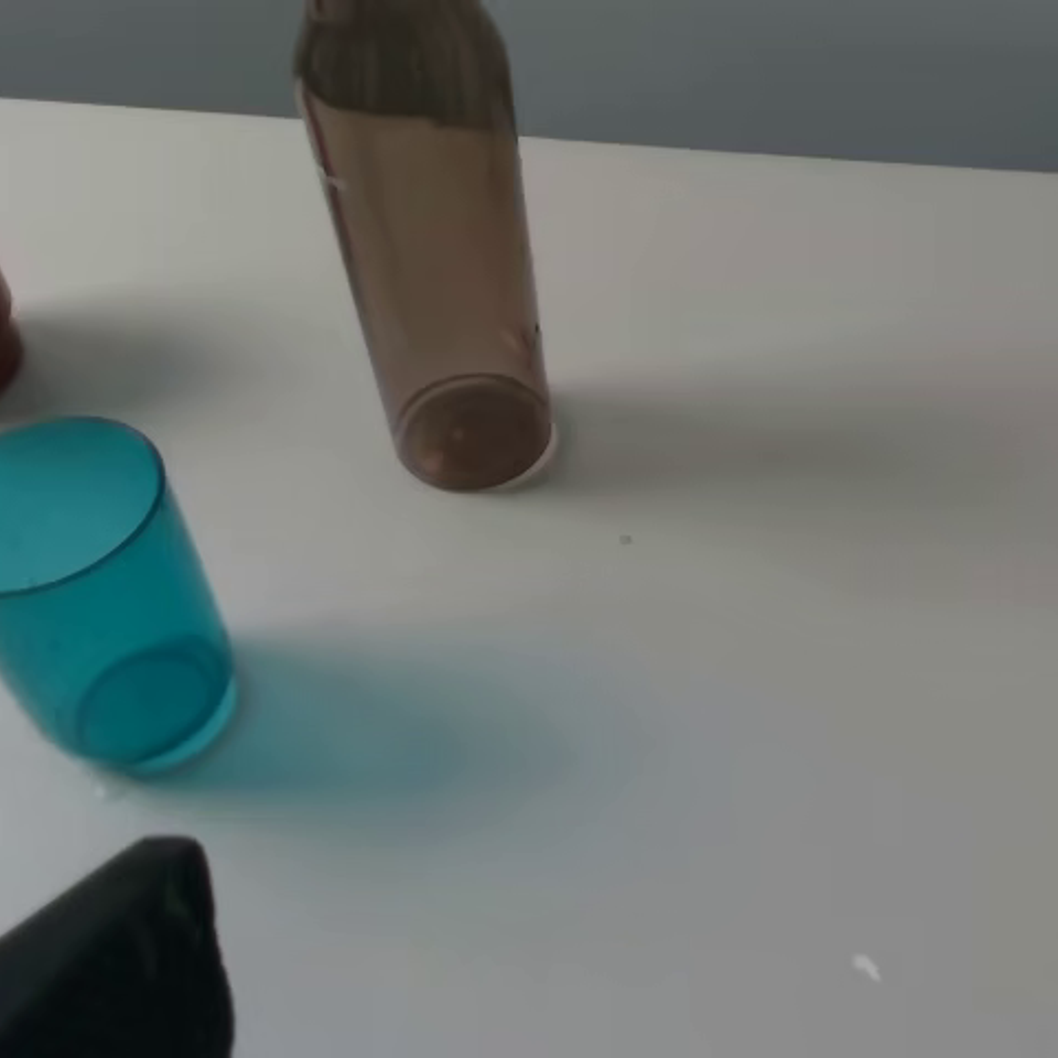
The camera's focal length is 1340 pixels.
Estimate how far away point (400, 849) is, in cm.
41.2
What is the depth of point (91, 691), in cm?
39.2
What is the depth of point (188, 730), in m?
0.43
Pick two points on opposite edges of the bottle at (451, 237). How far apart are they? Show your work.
Real size ≈ 6.1 cm
Endpoints: (341, 251), (527, 229)
Size in pixels = sqrt((527 - 341)^2 + (251 - 229)^2) = 187 px
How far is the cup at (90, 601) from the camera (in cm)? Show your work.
Real size ≈ 11.2 cm
Endpoints: (28, 429), (152, 773)
Size in pixels = sqrt((152 - 28)^2 + (773 - 429)^2) = 366 px
Depth = focal length * real size / size in pixels = 1340 * 11.2 / 366 = 41.0 cm
